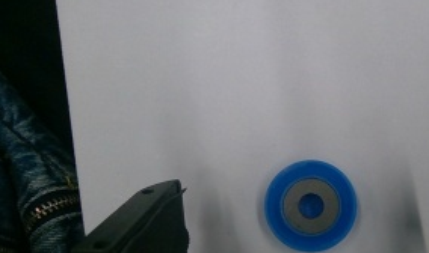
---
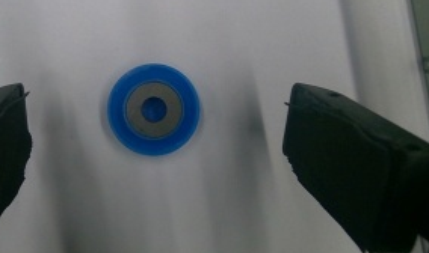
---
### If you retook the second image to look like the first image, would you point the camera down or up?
Up

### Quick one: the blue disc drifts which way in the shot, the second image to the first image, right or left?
Right

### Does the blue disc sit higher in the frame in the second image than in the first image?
Yes

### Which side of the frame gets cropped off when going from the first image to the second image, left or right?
Left

